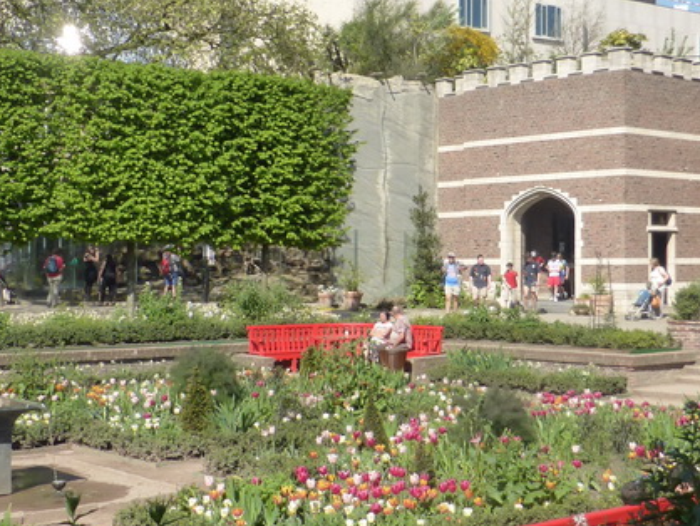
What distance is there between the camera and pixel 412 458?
974 cm

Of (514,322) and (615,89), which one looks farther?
(615,89)

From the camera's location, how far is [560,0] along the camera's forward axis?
5605 centimetres

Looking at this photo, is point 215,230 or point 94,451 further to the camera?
point 215,230

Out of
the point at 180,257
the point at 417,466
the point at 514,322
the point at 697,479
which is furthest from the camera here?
the point at 180,257

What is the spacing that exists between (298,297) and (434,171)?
855 cm

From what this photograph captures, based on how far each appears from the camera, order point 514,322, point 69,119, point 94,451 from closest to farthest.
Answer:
1. point 94,451
2. point 514,322
3. point 69,119

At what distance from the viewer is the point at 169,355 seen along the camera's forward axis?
67.3 ft

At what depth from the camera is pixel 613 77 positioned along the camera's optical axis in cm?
2833

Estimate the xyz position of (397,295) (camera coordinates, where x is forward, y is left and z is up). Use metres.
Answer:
(33.57, -1.40, -0.92)

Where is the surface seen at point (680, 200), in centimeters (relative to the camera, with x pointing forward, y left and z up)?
(2897, -838, 158)

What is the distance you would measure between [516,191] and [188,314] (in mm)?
12322

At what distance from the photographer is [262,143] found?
27156mm

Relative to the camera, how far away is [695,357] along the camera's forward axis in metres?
18.5

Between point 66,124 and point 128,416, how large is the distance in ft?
41.2

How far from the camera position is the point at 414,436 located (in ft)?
34.6

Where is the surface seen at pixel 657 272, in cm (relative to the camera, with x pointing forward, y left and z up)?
(2738, -732, -23)

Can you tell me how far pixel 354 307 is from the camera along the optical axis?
2546 cm

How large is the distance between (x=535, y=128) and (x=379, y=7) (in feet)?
47.7

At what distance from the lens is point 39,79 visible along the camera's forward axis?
79.1ft

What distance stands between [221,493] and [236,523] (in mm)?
659

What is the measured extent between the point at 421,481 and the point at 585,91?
21668 millimetres

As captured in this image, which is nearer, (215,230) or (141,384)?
(141,384)
